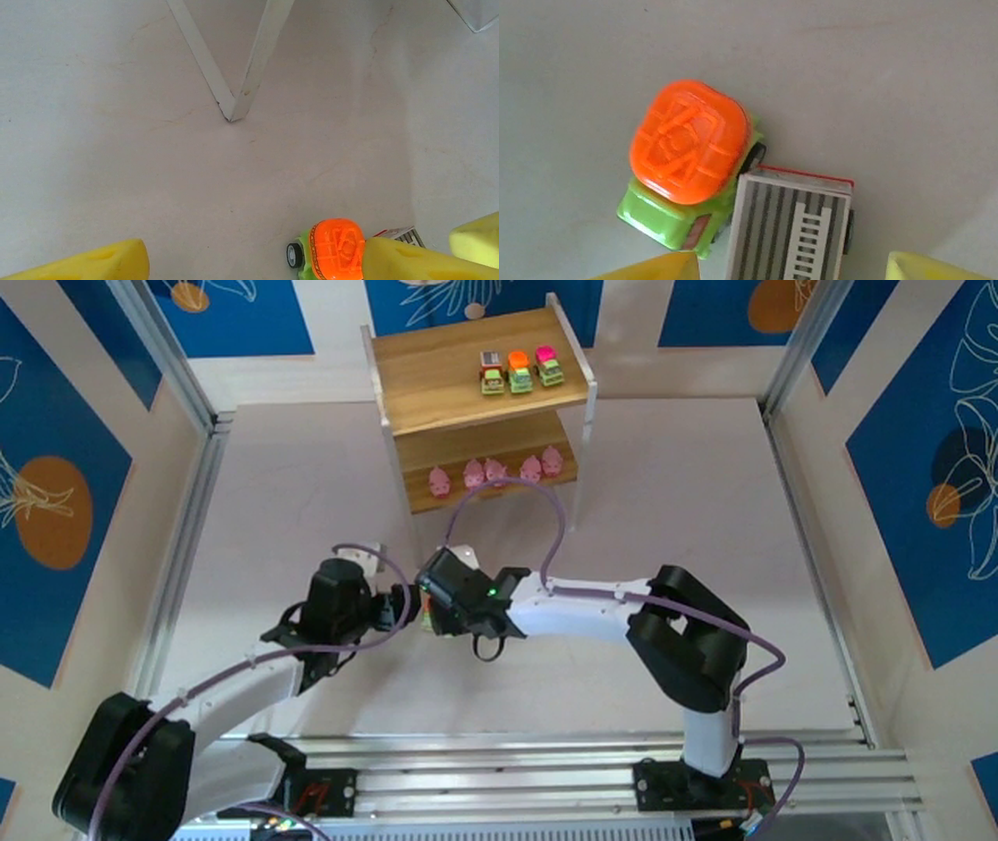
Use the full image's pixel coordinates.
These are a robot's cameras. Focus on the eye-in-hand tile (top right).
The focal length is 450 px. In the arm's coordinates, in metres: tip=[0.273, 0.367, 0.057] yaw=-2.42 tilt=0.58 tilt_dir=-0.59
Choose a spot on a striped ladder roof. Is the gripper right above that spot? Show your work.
Striped ladder roof: at (790, 240)
Spot straight below the gripper: (797, 268)
Gap right in the image ~ -0.002 m
Gap up in the image ~ 0.006 m
Image right, in the arm's axes = (cos(yaw), sin(yaw)) = (cos(-2.42), sin(-2.42)) = (-0.751, -0.661)
Image up, in the arm's axes = (-sin(yaw), cos(yaw)) = (0.661, -0.751)
Move = gap right * image right + gap up * image up = -0.002 * (-0.751, -0.661) + 0.006 * (0.661, -0.751) = (0.005, -0.003) m
Goal = tip + move = (0.273, 0.367) + (0.005, -0.003) = (0.278, 0.364) m
Distance to move = sqrt(0.005**2 + (-0.003)**2) = 0.006 m
Lined up (within 0.02 m)? 0.006 < 0.02, so yes
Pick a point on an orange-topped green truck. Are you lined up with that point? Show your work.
Orange-topped green truck: at (687, 144)
Spot straight below the gripper: (797, 268)
Gap right in the image ~ -0.027 m
Gap up in the image ~ 0.027 m
Image right, in the arm's axes = (cos(yaw), sin(yaw)) = (cos(-2.42), sin(-2.42)) = (-0.751, -0.661)
Image up, in the arm's axes = (-sin(yaw), cos(yaw)) = (0.661, -0.751)
Move = gap right * image right + gap up * image up = -0.027 * (-0.751, -0.661) + 0.027 * (0.661, -0.751) = (0.038, -0.002) m
Goal = tip + move = (0.273, 0.367) + (0.038, -0.002) = (0.311, 0.365) m
Distance to move = sqrt(0.038**2 + (-0.002)**2) = 0.038 m
Lined up (within 0.02 m)? 0.038 >= 0.02, so no
